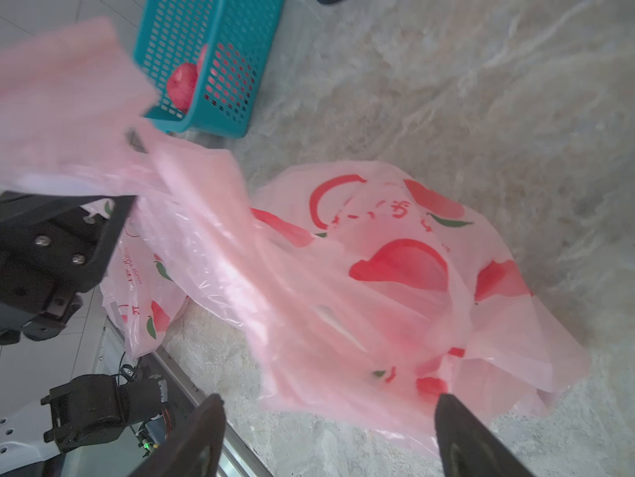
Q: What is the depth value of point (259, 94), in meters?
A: 0.467
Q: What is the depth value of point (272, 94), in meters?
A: 0.448
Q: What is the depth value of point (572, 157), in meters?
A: 0.213
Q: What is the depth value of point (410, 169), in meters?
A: 0.292
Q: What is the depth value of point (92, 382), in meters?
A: 0.419
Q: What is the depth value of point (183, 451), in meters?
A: 0.068
